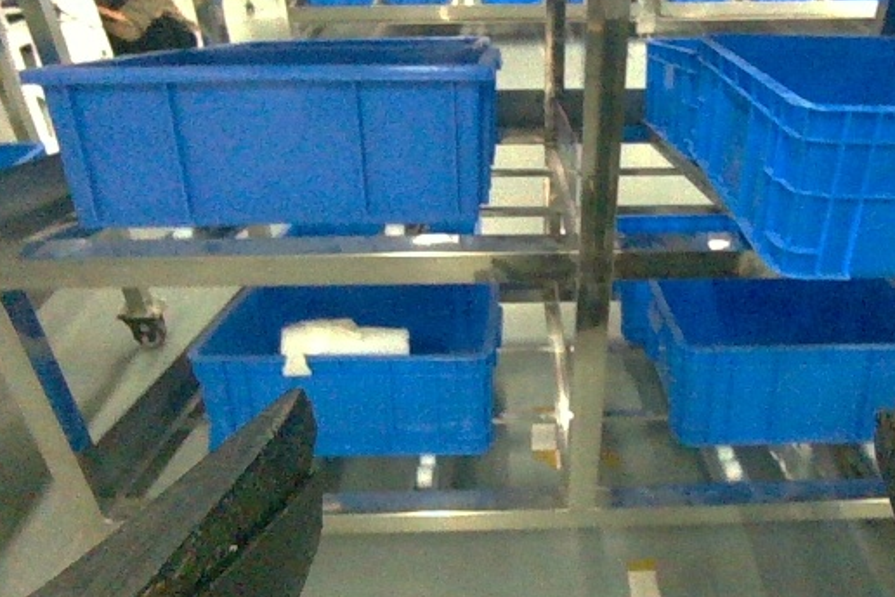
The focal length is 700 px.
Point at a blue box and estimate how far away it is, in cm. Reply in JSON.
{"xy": [418, 403], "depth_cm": 99.8}
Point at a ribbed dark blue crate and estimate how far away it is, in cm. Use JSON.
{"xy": [765, 361], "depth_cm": 99.8}
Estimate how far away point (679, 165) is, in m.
1.12
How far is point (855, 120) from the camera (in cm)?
58.4
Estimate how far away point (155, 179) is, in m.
0.75
